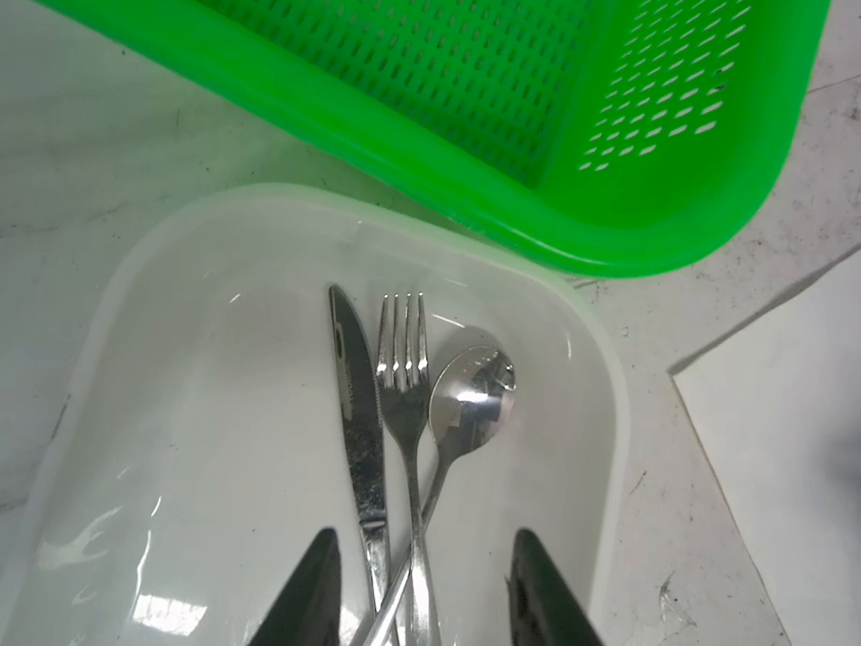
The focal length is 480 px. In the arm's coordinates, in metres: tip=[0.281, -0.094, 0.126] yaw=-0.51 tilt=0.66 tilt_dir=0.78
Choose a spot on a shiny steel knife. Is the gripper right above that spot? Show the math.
Shiny steel knife: at (360, 415)
Where the gripper would land: (373, 464)
Error right in the image ≈ -0.006 m
Error up in the image ≈ 0.019 m
Image right, in the arm's axes = (cos(yaw), sin(yaw)) = (cos(-0.51), sin(-0.51)) = (0.873, -0.488)
Image up, in the arm's axes = (-sin(yaw), cos(yaw)) = (0.488, 0.873)
Move = error right × image right + error up × image up = -0.006 × (0.873, -0.488) + 0.019 × (0.488, 0.873) = (0.004, 0.020) m
Goal = tip + move = (0.281, -0.094) + (0.004, 0.020) = (0.285, -0.074) m
Distance to move = √(0.004² + 0.020²) = 0.02040 m
Lined up (within 0.02 m)? 0.02040 ≥ 0.02, so no
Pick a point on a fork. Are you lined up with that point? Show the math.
Fork: at (403, 344)
Where the gripper would land: (373, 464)
Error right in the image ≈ 0.012 m
Error up in the image ≈ 0.046 m
Image right, in the arm's axes = (cos(yaw), sin(yaw)) = (cos(-0.51), sin(-0.51)) = (0.873, -0.488)
Image up, in the arm's axes = (-sin(yaw), cos(yaw)) = (0.488, 0.873)
Move = error right × image right + error up × image up = 0.012 × (0.873, -0.488) + 0.046 × (0.488, 0.873) = (0.033, 0.034) m
Goal = tip + move = (0.281, -0.094) + (0.033, 0.034) = (0.314, -0.060) m
Distance to move = √(0.033² + 0.034²) = 0.047 m
Lined up (within 0.02 m)? 0.047 ≥ 0.02, so no
